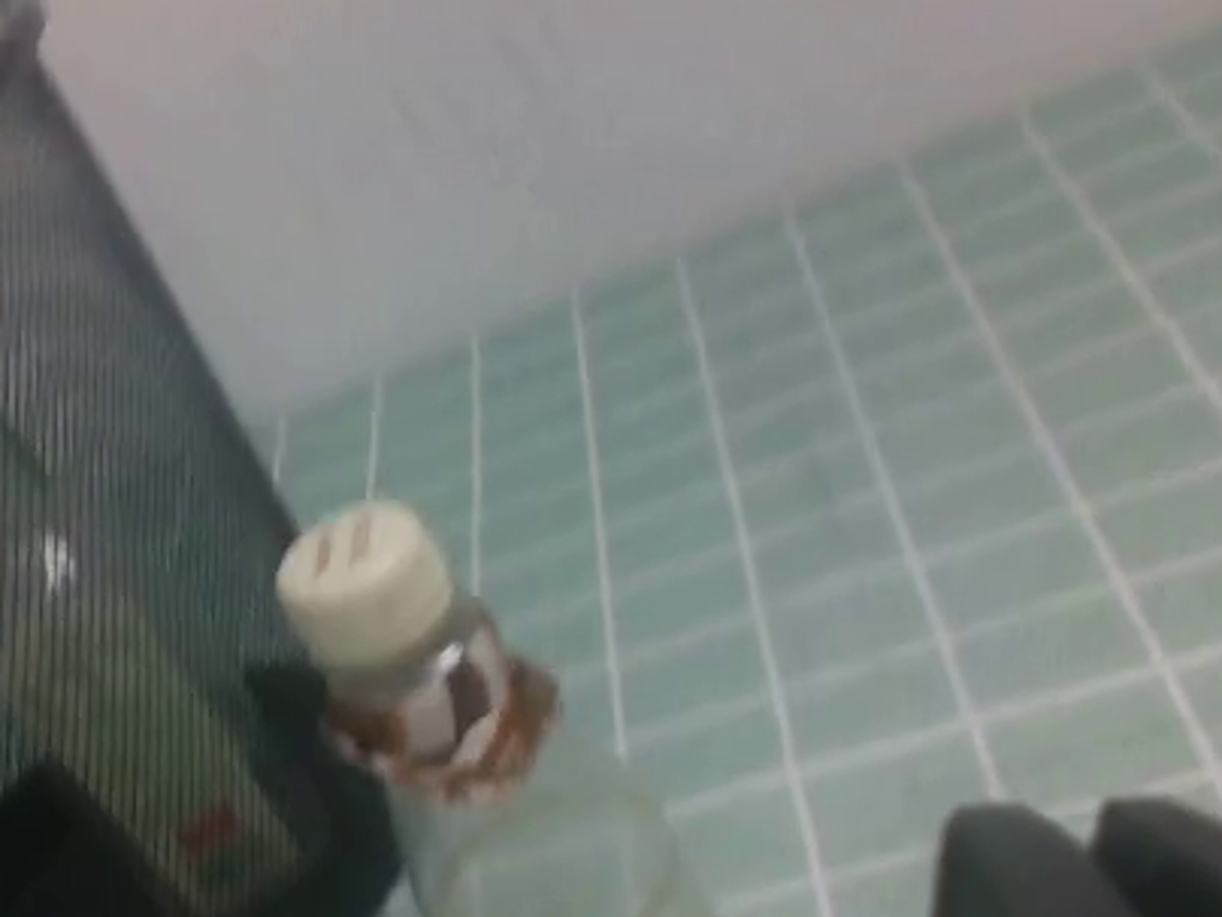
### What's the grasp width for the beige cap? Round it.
0.03 metres

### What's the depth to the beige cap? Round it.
0.36 metres

